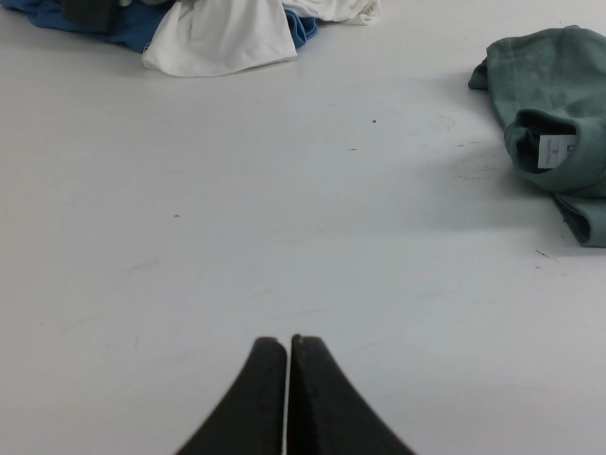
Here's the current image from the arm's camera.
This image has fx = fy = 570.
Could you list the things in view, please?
There is a pale tabletop, a green cloth with a white tag, white and blue fabric, a dark object at the top left, and the dark gripper tips.
Can you tell how far the spot at pixel <512, 239> is from the camera? Reply in plain English.
The depth is 34.6 centimetres.
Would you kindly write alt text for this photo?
A robot gripper points across a pale, scuffed tabletop with crumpled fabrics near its far and right edges.
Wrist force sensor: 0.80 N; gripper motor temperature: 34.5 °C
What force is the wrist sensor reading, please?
0.80 N
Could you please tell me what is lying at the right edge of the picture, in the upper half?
A crumpled dark green cloth
Looking at this photo, is the spot at pixel <390, 75> or the spot at pixel <187, 347> farther from where the picture was taken? Reply in plain English.
The spot at pixel <390, 75> is the more distant one.
